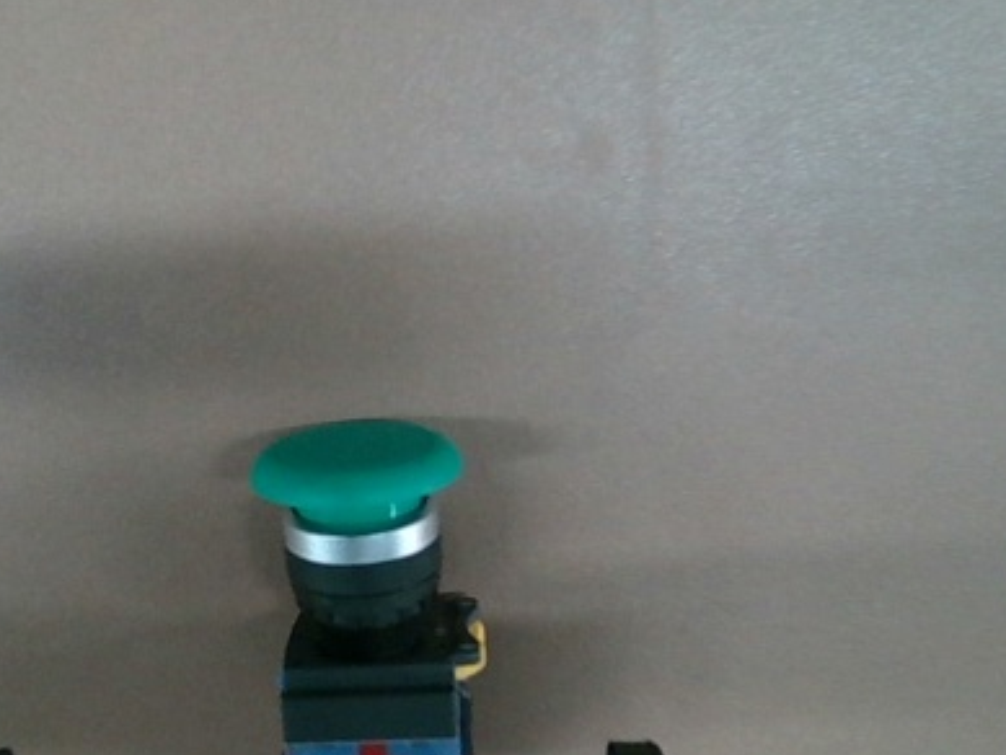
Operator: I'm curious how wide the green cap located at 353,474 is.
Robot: A gripper closing on the green cap located at 353,474 needs an opening of about 3.7 centimetres.
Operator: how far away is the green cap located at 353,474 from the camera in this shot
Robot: From where the picture was taken, the green cap located at 353,474 is about 17.1 centimetres away.
